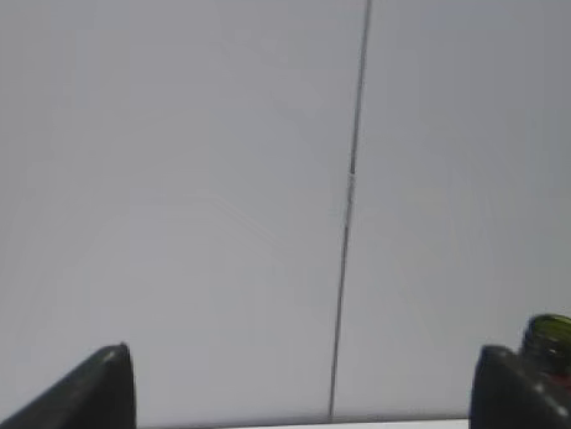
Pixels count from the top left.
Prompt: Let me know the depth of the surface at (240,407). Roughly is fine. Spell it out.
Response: fifty-three centimetres

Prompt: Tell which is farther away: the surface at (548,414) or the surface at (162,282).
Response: the surface at (162,282)

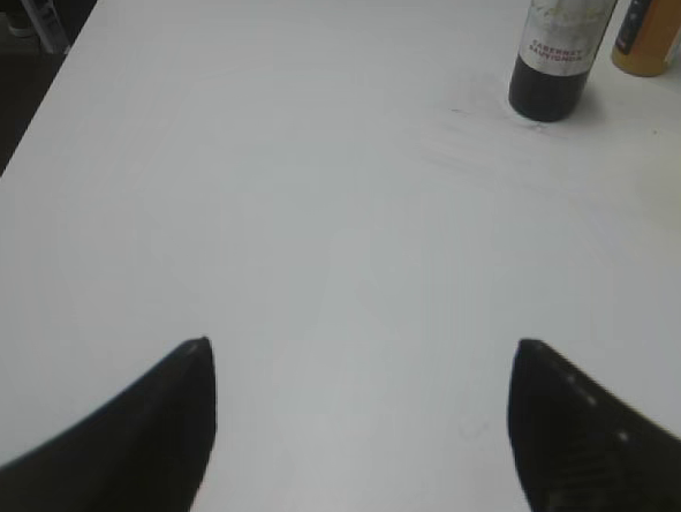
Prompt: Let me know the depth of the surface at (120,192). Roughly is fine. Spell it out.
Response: forty-four centimetres

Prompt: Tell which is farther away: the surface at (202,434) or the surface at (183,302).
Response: the surface at (183,302)

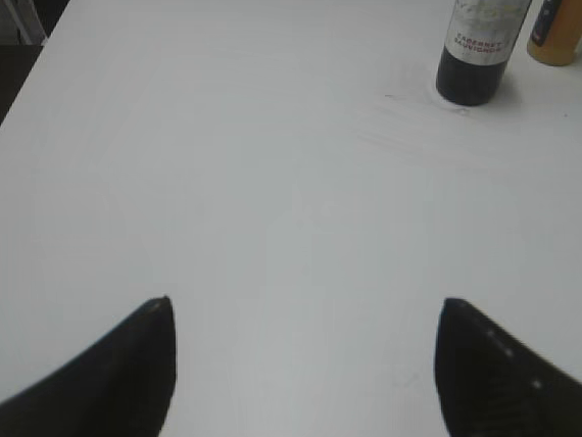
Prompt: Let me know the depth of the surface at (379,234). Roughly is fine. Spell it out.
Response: thirty-nine centimetres

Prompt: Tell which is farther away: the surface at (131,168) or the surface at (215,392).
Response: the surface at (131,168)

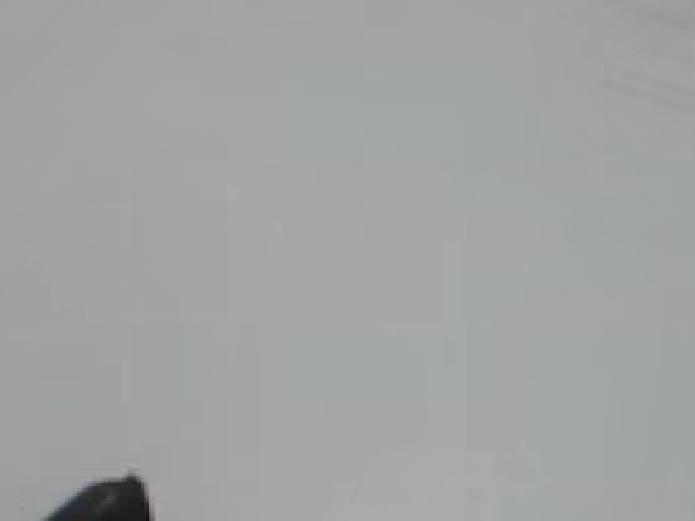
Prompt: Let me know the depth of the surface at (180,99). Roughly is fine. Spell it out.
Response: forty-six centimetres

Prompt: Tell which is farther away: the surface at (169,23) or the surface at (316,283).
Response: the surface at (169,23)

